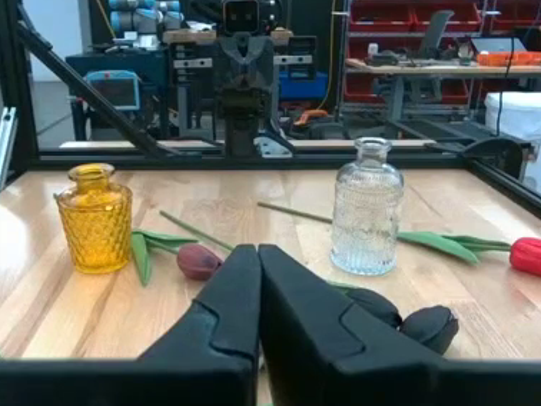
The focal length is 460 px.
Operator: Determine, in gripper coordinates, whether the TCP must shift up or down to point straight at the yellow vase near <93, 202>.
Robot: Down.
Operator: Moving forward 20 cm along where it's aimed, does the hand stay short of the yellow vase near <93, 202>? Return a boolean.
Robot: True
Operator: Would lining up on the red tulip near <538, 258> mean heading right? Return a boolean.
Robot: True
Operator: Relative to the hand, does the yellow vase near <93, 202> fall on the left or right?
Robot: Left.
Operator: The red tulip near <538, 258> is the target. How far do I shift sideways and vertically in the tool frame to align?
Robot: Right by 29.3 cm, down by 16.3 cm.
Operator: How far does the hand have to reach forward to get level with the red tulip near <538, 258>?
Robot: 28.4 cm.
